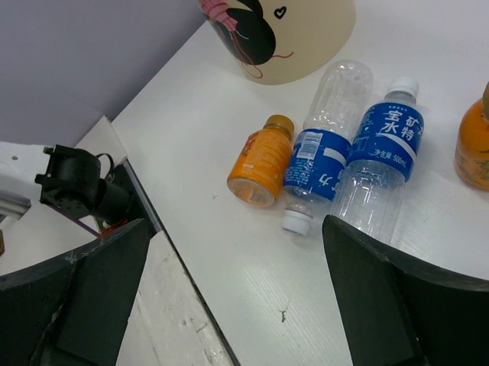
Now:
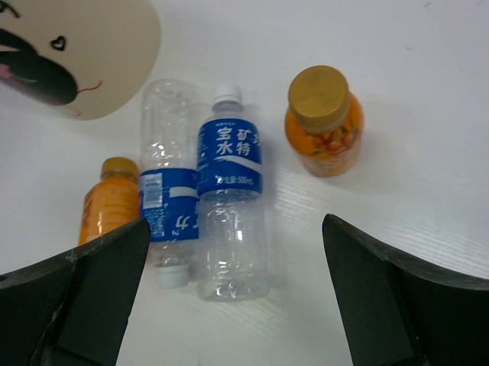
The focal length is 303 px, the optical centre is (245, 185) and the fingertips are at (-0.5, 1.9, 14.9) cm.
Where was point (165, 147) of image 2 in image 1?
[332, 115]
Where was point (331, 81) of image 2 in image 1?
out of view
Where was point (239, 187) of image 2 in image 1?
[391, 165]
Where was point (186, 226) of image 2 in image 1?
[327, 185]
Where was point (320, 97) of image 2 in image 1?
out of view
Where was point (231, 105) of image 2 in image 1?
[407, 97]
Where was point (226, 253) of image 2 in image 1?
[355, 219]
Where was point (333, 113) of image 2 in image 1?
out of view
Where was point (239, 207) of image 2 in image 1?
[384, 182]
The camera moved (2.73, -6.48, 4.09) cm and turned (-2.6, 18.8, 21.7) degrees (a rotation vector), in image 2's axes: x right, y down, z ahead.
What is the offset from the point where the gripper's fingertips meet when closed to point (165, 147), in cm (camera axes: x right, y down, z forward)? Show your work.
In image 1: (332, 115)
Lens distortion: small
With the camera's turn undone = (332, 115) rotated by (2.6, -18.8, -21.7) degrees = (199, 94)
Parallax in y = 94 − 147 = -53 px
Pixels from centre = 94 − 185 = -91 px
Depth = (focal length × move down − pixels from centre × move ahead) ÷ parallax = (303 × (-6.48) − (-91) × 4.09) ÷ (-53) = (-1963.44 − (-372.19)) ÷ (-53) = -1591.25 ÷ (-53) = 30.0 cm
Right of the camera = (x − centre x) × depth ÷ focal length = (165 − 245) × 30.0 ÷ 303 = -7.9 cm
Down from the camera = (y − centre y) × depth ÷ focal length = (147 − 185) × 30.0 ÷ 303 = -3.8 cm
Offset = (right, down, depth) − fingertips = (-7.9, -3.8, 30.0) − (-0.5, 1.9, 14.9) = (-7.4, -5.7, 15.1) cm
Between the fingers? no
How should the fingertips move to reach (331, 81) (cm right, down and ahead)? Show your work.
In image 1: out of view, so can't triangulate
Depth by eye ≈ 19.3 cm
Right of the camera = (x − centre x) × depth ÷ focal length = (331 − 245) × 19.3 ÷ 303 = 5.5 cm
Down from the camera = (y − centre y) × depth ÷ focal length = (81 − 185) × 19.3 ÷ 303 = -6.6 cm
Offset = (right, down, depth) − fingertips = (5.5, -6.6, 19.3) − (-0.5, 1.9, 14.9) = (6.0, -8.5, 4.4) cm
Between the fingers? no
